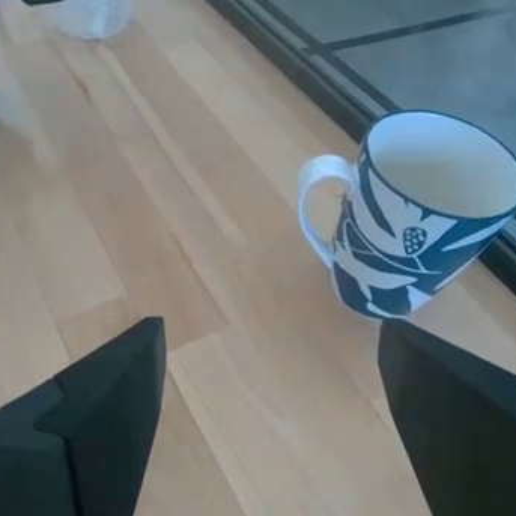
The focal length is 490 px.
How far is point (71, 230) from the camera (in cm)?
33.7
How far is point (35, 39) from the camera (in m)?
0.483
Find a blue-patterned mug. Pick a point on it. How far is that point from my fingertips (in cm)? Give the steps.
Where the fingertips would meet: pixel (273, 354), depth ≈ 10.9 cm
Blue-patterned mug: pixel (434, 181), depth ≈ 29.5 cm
Forward = object depth − fingertip depth = 29.5 − 10.9 = 18.6 cm
Right of the fingertips ≈ 11.6 cm
Down from the fingertips ≈ -7.3 cm
Straight-line distance = √(forward² + right² + down²) = √(18.6² + 11.6² + (-7.3)²) = 23.1 cm
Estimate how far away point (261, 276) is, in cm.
33.2
